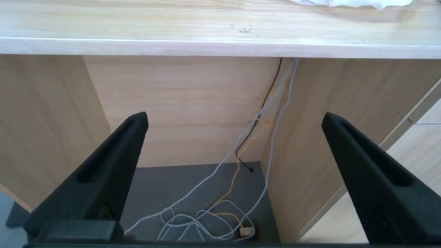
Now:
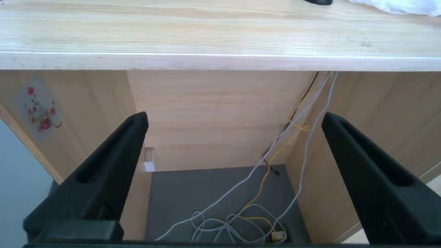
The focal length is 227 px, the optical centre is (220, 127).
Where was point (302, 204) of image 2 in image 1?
[273, 200]
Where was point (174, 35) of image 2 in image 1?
[46, 23]
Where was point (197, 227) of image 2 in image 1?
[166, 223]
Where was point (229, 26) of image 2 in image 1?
[108, 15]
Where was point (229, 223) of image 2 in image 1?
[198, 219]
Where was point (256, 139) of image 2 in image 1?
[226, 135]
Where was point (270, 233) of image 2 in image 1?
[237, 229]
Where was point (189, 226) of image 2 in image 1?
[157, 221]
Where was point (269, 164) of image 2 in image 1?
[242, 161]
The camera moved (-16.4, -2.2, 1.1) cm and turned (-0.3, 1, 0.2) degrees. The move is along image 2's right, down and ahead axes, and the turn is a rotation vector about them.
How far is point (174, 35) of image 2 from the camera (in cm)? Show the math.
Match in image 1: (46, 23)
Lens distortion: small
Without the rotation = (46, 23) rotated by (0.3, -1, -0.2) degrees = (39, 21)
Shift in x = 39 - 174 = -135 px
Pixels from centre = 39 - 220 = -181 px
Depth = (focal length × move right - pixels from centre × move ahead) / shift = (227 × (-16.4) - (-181) × 1.1) / (-135) = (-3722.8 - (-199.1)) / (-135) = -3523.7 / (-135) = 26.1 cm
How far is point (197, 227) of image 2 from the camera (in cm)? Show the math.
Match in image 1: (166, 223)
Lens distortion: small
Without the rotation = (166, 223) rotated by (0.3, -1, -0.2) degrees = (162, 222)
Shift in x = 162 - 197 = -35 px
Pixels from centre = 162 - 220 = -58 px
Depth = (focal length × move right - pixels from centre × move ahead) / shift = (227 × (-16.4) - (-58) × 1.1) / (-35) = (-3722.8 - (-63.8)) / (-35) = -3659 / (-35) = 104.5 cm
